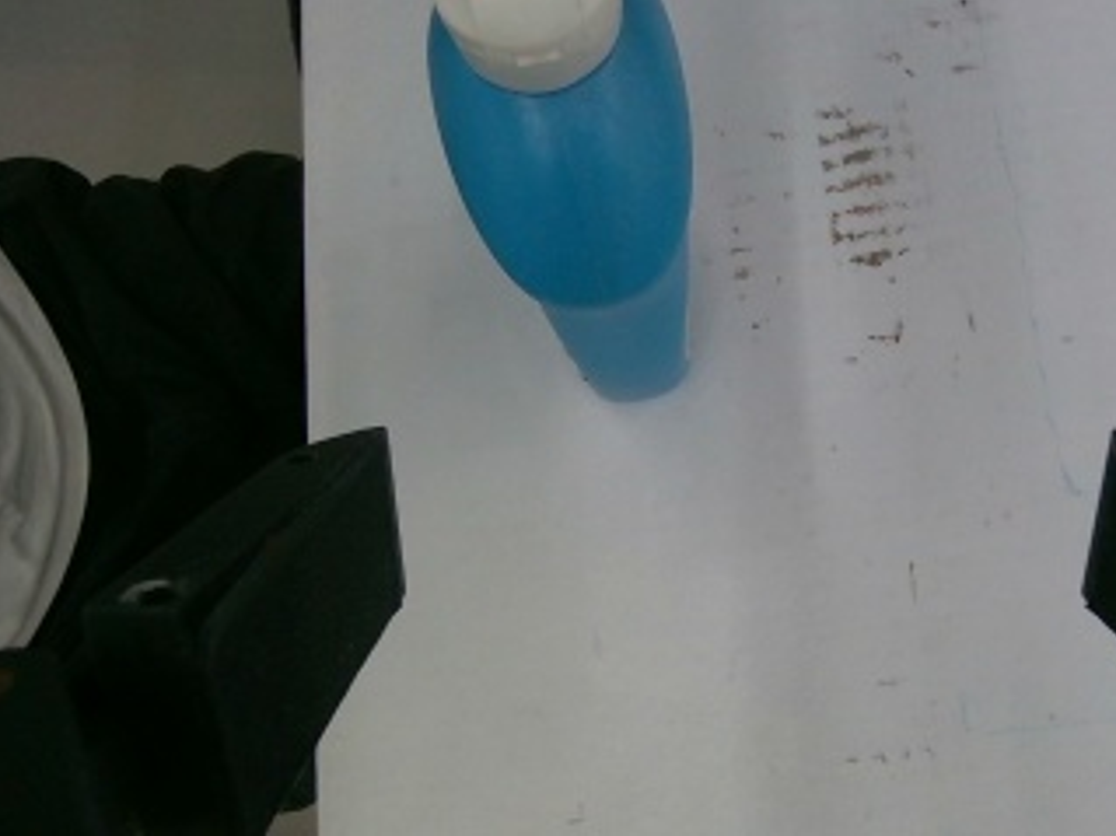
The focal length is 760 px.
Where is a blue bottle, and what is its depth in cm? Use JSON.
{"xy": [554, 68], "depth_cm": 13.9}
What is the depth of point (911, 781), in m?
0.283
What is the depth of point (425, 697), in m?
0.295
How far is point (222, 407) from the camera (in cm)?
41.9
